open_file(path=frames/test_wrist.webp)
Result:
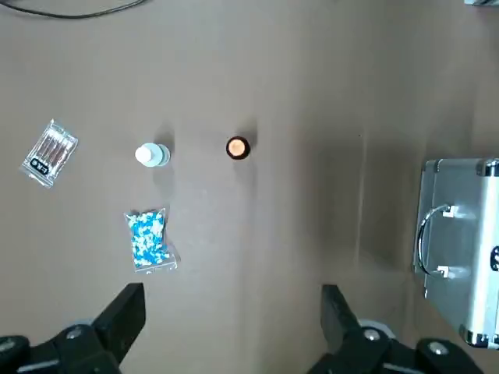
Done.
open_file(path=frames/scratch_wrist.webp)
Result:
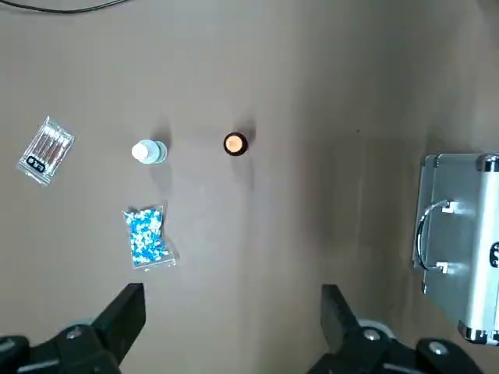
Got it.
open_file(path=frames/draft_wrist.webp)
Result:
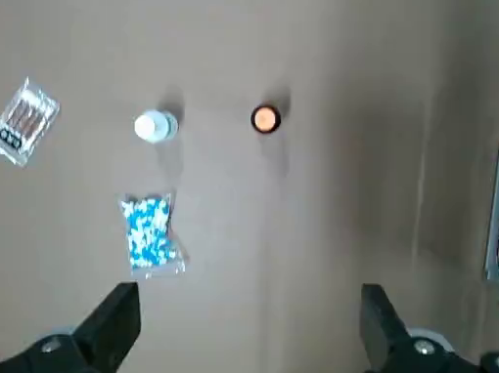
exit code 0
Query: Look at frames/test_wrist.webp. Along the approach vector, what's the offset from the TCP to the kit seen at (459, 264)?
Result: 27.9 centimetres
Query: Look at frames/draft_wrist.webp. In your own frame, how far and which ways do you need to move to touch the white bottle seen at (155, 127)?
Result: 16.5 centimetres left, then 5.8 centimetres up, then 39.3 centimetres forward
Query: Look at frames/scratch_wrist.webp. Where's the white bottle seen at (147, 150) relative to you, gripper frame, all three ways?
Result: 18.5 centimetres left, then 7.4 centimetres up, then 40.1 centimetres forward
